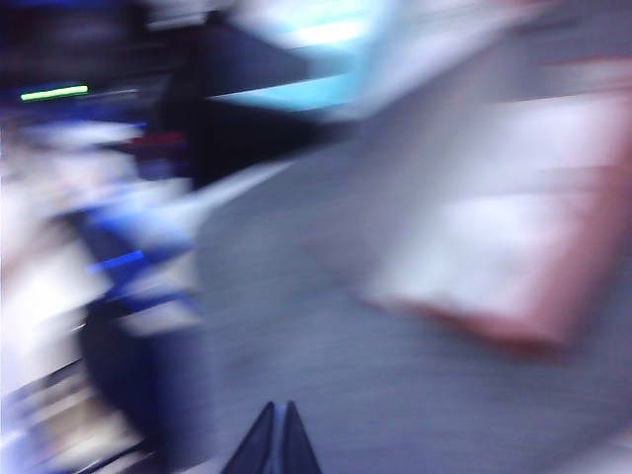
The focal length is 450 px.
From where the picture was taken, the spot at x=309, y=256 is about 29.4cm away.
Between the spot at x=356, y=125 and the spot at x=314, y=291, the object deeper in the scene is the spot at x=356, y=125.
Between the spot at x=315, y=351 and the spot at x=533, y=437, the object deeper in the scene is the spot at x=315, y=351.
